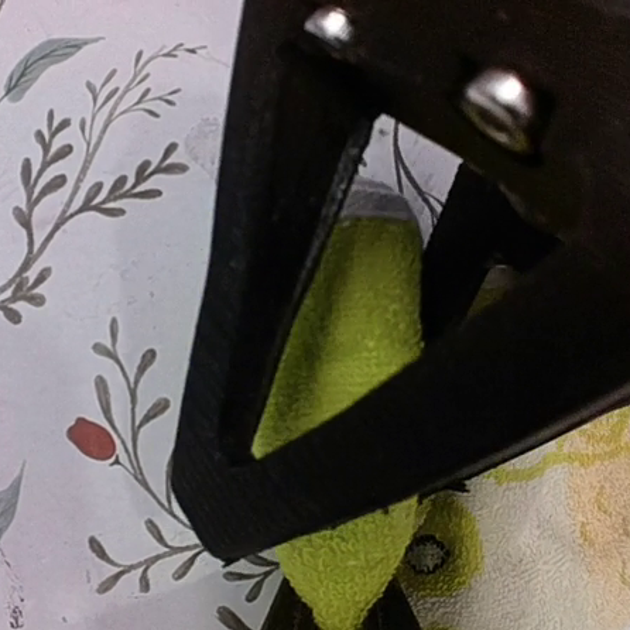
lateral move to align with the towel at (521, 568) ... Right by 49 mm.
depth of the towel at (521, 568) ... 112 mm.
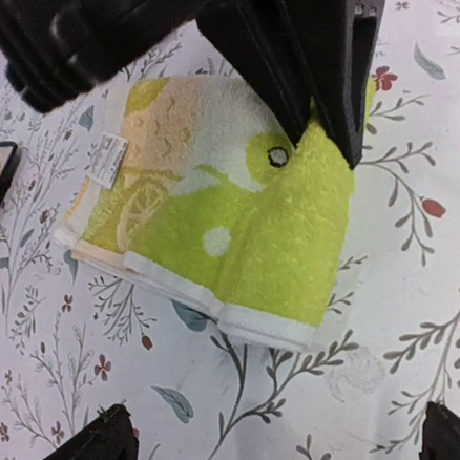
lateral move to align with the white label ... Left by 101 mm.
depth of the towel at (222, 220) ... 155 mm.
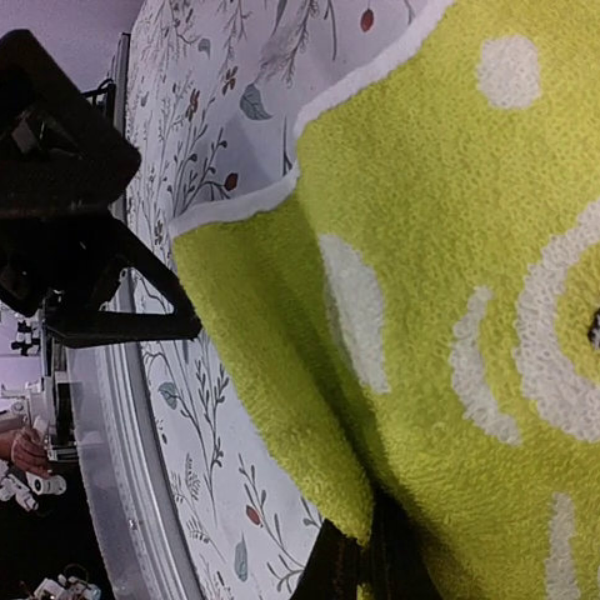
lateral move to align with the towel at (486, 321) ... Right by 20 mm.
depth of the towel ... 68 mm.
